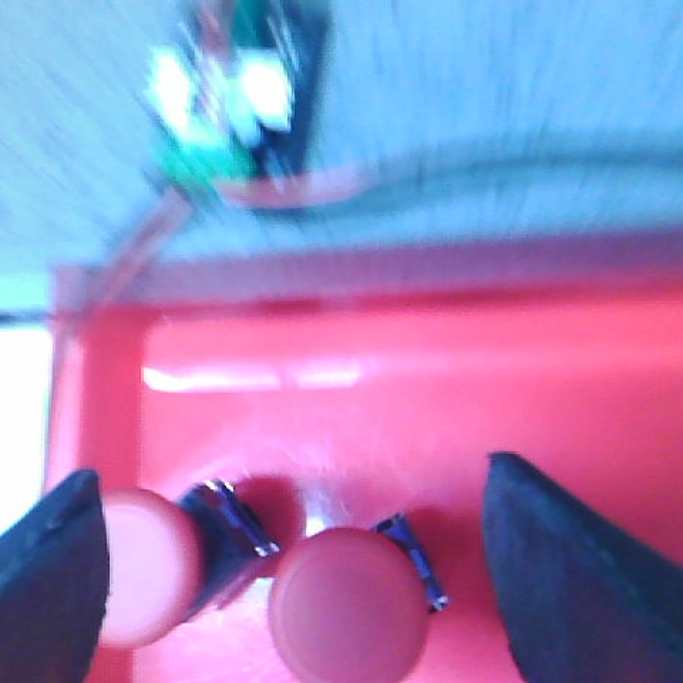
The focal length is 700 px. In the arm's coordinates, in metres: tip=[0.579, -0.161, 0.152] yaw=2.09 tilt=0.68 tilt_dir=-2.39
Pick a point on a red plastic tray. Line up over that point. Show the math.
Red plastic tray: pixel (374, 406)
Where the gripper would land: (349, 525)
Error right in the picture ≈ 0.002 m
Error up in the picture ≈ 0.042 m
Picture right, in the arm's axes = (cos(yaw), sin(yaw)) = (cos(2.09), sin(2.09)) = (-0.496, 0.868)
Picture up, in the arm's axes = (-sin(yaw), cos(yaw)) = (-0.868, -0.496)
Move = error right × picture right + error up × picture up = 0.002 × (-0.496, 0.868) + 0.042 × (-0.868, -0.496) = (-0.037, -0.019) m
New position = tip + move = (0.579, -0.161) + (-0.037, -0.019) = (0.542, -0.180) m
Length of the move = √((-0.037)² + (-0.019)²) = 0.042 m
Lined up to begin with (within 0.02 m)? 0.042 ≥ 0.02, so no
